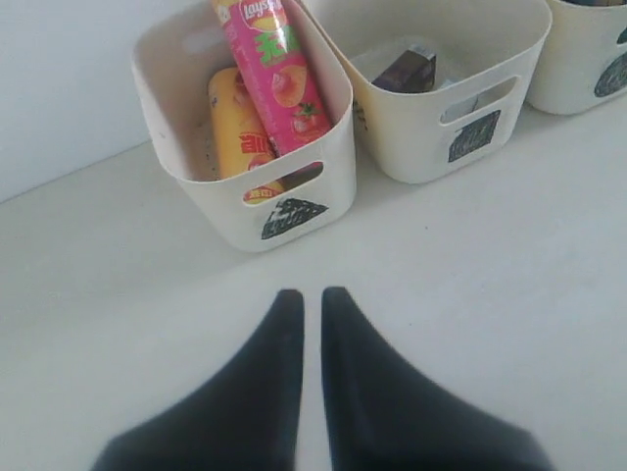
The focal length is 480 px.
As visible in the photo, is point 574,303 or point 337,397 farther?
point 574,303

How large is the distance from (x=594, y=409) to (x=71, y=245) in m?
0.56

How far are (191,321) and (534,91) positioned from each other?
440 millimetres

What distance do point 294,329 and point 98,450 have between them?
0.45 meters

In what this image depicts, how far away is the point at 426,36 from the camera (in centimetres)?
61.3

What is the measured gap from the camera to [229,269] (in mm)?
525

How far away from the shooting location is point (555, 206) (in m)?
0.49

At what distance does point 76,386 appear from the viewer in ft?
1.59

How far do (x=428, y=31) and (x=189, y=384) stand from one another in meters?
0.49

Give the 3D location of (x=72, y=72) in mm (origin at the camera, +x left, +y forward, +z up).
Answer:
(266, 544, 158)

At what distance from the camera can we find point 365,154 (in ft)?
1.86

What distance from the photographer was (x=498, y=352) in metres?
0.42

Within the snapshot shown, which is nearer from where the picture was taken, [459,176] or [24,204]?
[459,176]

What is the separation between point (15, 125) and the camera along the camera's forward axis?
566 millimetres

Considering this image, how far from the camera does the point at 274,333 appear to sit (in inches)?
3.58

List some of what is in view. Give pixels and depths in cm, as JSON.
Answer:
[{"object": "yellow-red tube", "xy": [240, 131], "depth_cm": 52.9}, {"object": "drink cartons", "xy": [408, 70], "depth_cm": 54.2}, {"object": "triangle bin", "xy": [294, 196], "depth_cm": 45.1}]

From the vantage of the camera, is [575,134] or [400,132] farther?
[575,134]

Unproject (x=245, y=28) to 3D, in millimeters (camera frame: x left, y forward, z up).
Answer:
(65, 475, 181)
